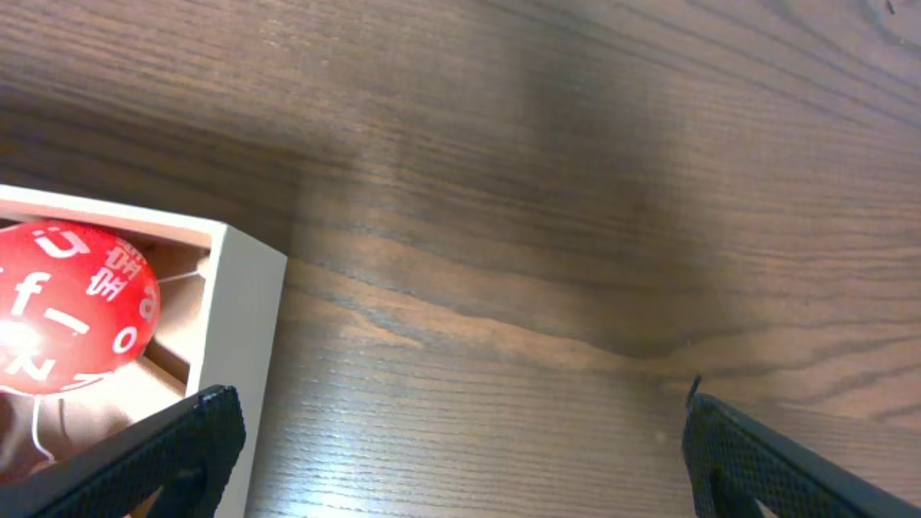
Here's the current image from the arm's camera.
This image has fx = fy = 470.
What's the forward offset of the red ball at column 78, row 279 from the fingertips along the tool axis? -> 63 millimeters
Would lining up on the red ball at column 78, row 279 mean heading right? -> no
